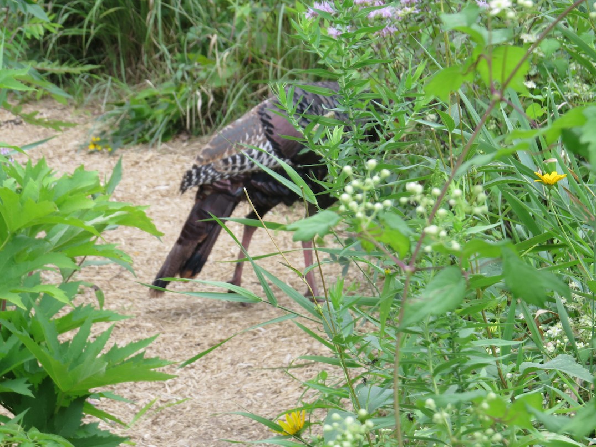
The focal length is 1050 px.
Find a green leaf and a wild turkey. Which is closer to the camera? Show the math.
Green leaf: at (562, 367), depth ~ 150.9 cm
Wild turkey: at (243, 173), depth ~ 290.7 cm
Comparison: 150.9 < 290.7
Closer to the camera: green leaf
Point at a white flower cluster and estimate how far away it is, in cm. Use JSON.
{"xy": [364, 193], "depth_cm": 112.5}
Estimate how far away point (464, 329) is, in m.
1.38
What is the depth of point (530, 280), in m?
1.05
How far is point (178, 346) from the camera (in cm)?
272.3
